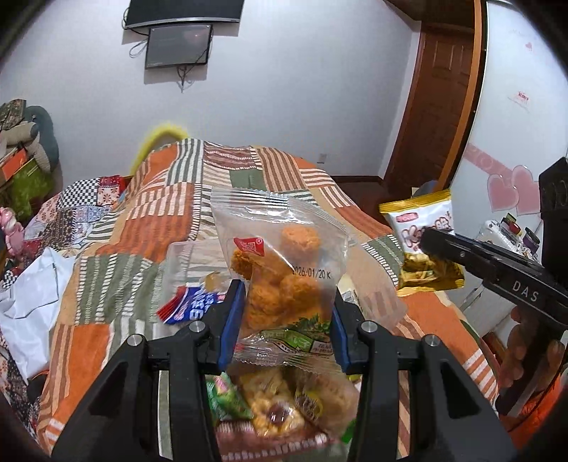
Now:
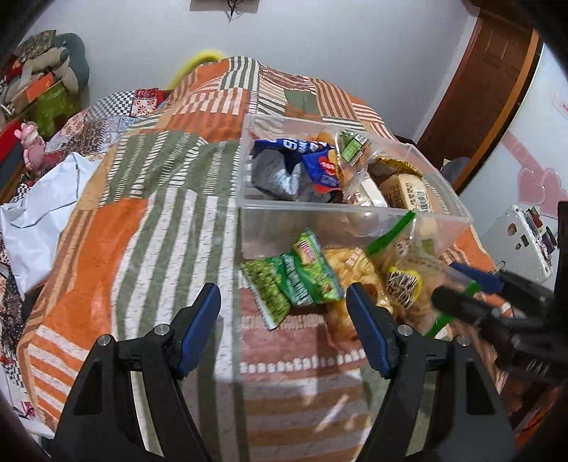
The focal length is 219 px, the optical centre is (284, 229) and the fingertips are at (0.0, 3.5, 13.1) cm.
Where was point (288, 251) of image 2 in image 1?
[209, 382]
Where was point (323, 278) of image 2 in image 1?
[236, 402]
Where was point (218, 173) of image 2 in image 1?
[160, 299]
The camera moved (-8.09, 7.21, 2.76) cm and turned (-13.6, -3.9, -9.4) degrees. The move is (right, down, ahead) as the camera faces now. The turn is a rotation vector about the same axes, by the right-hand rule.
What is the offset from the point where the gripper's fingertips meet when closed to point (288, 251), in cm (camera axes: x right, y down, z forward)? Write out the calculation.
Match in image 1: (209, 382)
Lens distortion: too large to triangulate
Estimated depth ≈ 18.8 cm
Right of the camera = (x - centre x) × depth / focal length = (288 - 284) × 18.8 / 219 = 0.3 cm
Down from the camera = (y - centre y) × depth / focal length = (251 - 229) × 18.8 / 219 = 1.9 cm
Offset = (right, down, depth) - fingertips = (0.3, 1.9, 18.8) - (0.0, 3.5, 13.1) = (0.3, -1.6, 5.7) cm
Between the fingers? no
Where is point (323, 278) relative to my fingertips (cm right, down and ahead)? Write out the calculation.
Match in image 1: (236, 402)
Lens distortion: too large to triangulate
Estimated depth ≈ 14.9 cm
Right of the camera = (x - centre x) × depth / focal length = (323 - 284) × 14.9 / 219 = 2.7 cm
Down from the camera = (y - centre y) × depth / focal length = (278 - 229) × 14.9 / 219 = 3.3 cm
Offset = (right, down, depth) - fingertips = (2.7, 3.3, 14.9) - (0.0, 3.5, 13.1) = (2.7, -0.2, 1.8) cm
Between the fingers? no
